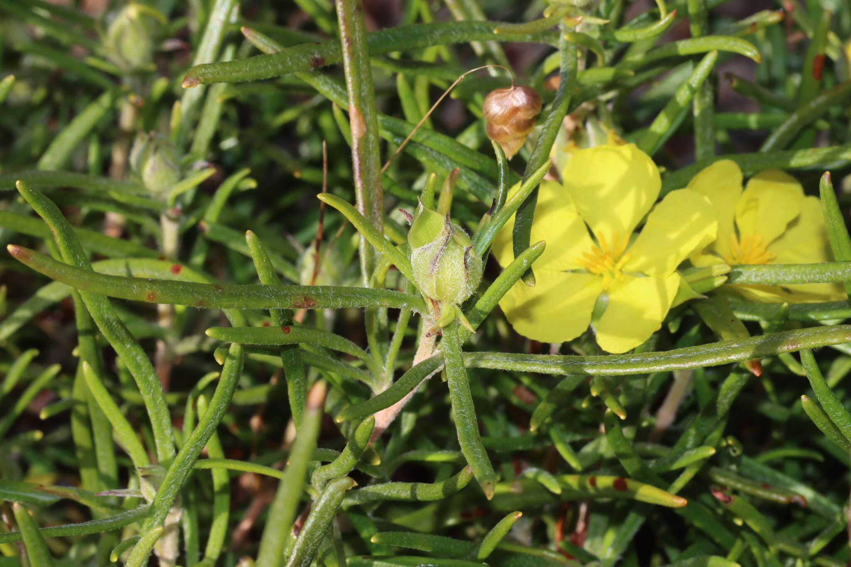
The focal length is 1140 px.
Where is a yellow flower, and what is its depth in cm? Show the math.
Position in the image: (606, 249)
Opposite edges: (534, 339), (659, 176)
Apparent size = √((659 − 534)² + (339 − 176)²) = 205 px
True size ≈ 2.1 cm
Depth = focal length × true size / apparent size = 1140 × 2.1 / 205 = 11.7 cm
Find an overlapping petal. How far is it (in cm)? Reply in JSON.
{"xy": [552, 305], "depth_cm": 11.4}
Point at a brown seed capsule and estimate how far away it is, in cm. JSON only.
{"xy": [510, 116], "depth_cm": 11.4}
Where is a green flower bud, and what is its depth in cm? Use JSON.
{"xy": [442, 258], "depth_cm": 9.8}
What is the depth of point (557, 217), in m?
0.119
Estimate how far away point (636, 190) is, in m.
0.119
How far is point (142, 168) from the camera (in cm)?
13.5
